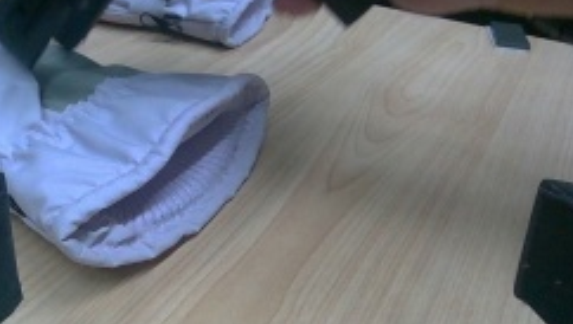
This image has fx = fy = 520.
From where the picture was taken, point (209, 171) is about 198 millimetres away.
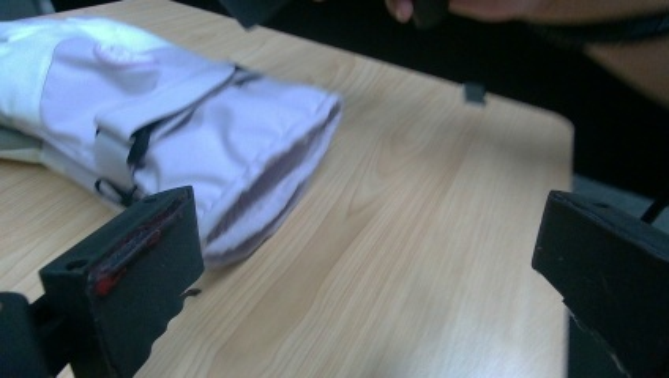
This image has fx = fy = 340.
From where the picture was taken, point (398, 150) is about 275 millimetres away.
